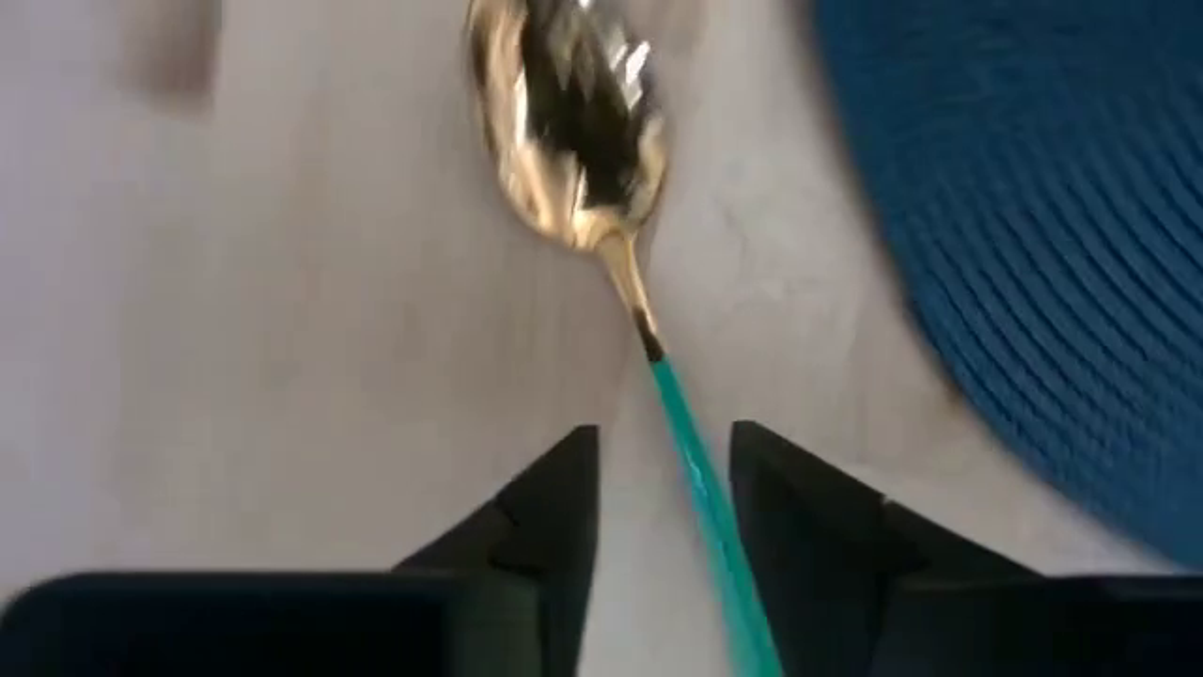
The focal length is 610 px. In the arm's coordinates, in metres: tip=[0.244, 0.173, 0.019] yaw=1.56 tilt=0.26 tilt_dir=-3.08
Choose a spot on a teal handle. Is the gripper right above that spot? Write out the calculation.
Teal handle: at (694, 452)
Spot straight below the gripper: (654, 415)
Error right in the picture ≈ 0.009 m
Error up in the picture ≈ -0.008 m
Picture right, in the arm's axes = (cos(yaw), sin(yaw)) = (cos(1.56), sin(1.56)) = (0.011, 1.000)
Picture up, in the arm's axes = (-sin(yaw), cos(yaw)) = (-1.000, 0.011)
Move = error right * picture right + error up * picture up = 0.009 * (0.011, 1.000) + (-0.008) * (-1.000, 0.011) = (0.008, 0.009) m
Target = tip + move = (0.244, 0.173) + (0.008, 0.009) = (0.252, 0.182) m
Distance to move = sqrt(0.008^2 + 0.009^2) = 0.012 m
Lined up (within 0.02 m)? 0.012 < 0.02, so yes
